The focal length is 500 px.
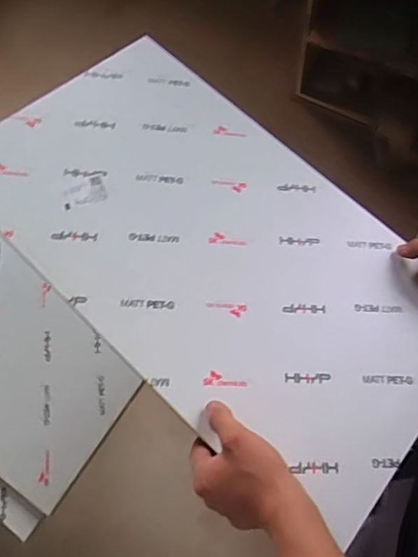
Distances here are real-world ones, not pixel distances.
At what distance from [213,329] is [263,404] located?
89 mm

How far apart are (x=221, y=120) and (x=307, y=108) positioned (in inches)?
55.94

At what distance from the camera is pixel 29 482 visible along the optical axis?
70.0cm

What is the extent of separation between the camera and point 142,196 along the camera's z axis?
22.75 inches

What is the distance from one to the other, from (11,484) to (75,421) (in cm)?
10.4

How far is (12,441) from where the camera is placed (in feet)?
2.376

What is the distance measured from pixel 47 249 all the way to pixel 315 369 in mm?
307

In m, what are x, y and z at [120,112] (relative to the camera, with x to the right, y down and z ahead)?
(-0.112, -0.210, 0.615)

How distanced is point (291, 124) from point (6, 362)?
1542 millimetres

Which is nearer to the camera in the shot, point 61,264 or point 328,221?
point 61,264

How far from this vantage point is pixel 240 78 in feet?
6.767

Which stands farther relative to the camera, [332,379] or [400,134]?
[400,134]

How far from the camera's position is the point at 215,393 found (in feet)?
1.648

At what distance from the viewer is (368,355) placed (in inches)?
20.97

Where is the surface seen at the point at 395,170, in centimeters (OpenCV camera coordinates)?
(72.6, -42.2, 185.2)

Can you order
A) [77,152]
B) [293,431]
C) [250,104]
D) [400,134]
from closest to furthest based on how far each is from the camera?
[293,431] < [77,152] < [400,134] < [250,104]

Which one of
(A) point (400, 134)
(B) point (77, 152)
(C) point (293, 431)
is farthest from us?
(A) point (400, 134)

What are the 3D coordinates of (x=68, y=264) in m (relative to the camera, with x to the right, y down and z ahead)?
(-0.145, -0.017, 0.533)

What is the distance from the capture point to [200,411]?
1.614ft

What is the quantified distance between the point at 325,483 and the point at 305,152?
1.698m

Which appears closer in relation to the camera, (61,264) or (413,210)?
(61,264)

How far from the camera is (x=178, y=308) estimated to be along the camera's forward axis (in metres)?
0.531

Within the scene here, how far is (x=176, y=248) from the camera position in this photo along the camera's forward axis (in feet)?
1.829
